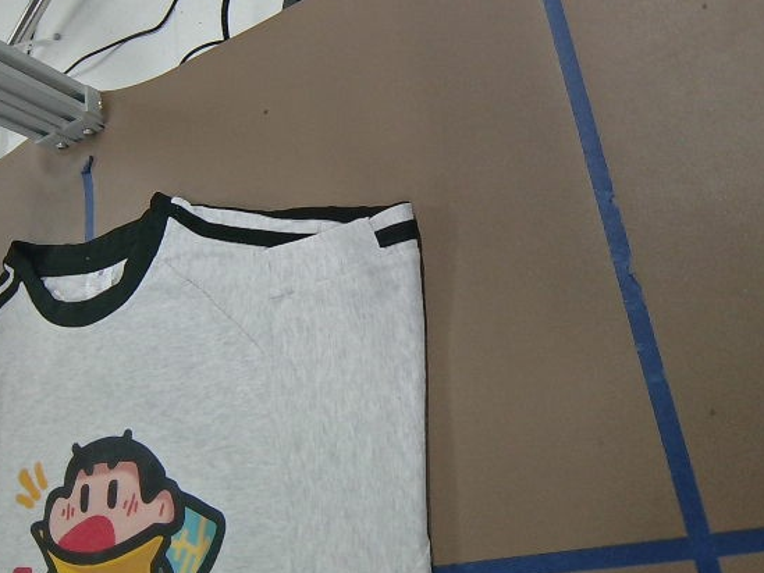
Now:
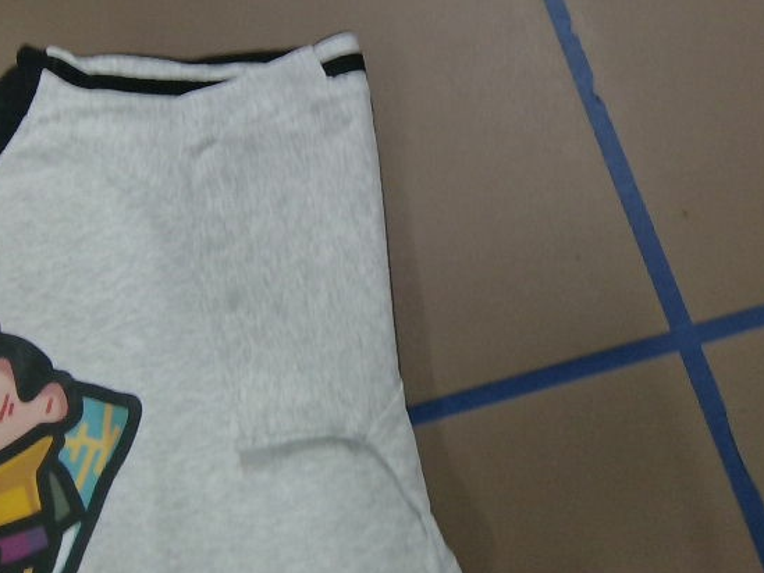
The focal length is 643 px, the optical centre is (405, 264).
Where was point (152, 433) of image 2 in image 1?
[232, 549]
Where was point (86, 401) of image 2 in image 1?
[188, 511]
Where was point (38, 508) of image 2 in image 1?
out of view
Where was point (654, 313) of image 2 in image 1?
[673, 515]
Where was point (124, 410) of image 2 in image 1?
[213, 524]
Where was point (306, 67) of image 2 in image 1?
[364, 236]
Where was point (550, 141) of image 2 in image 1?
[583, 319]
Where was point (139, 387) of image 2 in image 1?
[225, 506]
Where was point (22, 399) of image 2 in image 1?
[144, 500]
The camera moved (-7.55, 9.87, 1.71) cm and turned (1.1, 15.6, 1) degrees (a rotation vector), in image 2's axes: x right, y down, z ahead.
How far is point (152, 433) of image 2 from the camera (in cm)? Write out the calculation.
In image 1: (232, 549)
Lens distortion: small
Without the rotation = (232, 549) rotated by (-1.1, -15.6, -1) degrees = (27, 605)
Shift in y = 605 - 433 = 172 px
Pixels from centre = 605 - 264 = 341 px
Depth = (focal length * move down - pixels from centre * move ahead) / shift = (643 * 9.87 - 341 * 1.71) / 172 = (6346.41 - 583.11) / 172 = 5763.3 / 172 = 33.5 cm
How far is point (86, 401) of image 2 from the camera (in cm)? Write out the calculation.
In image 1: (188, 511)
Lens distortion: small
Without the rotation = (188, 511) rotated by (-1.1, -15.6, -1) degrees = (-30, 569)
Shift in y = 569 - 401 = 168 px
Pixels from centre = 569 - 264 = 305 px
Depth = (focal length * move down - pixels from centre * move ahead) / shift = (643 * 9.87 - 305 * 1.71) / 168 = (6346.41 - 521.55) / 168 = 5824.86 / 168 = 34.7 cm
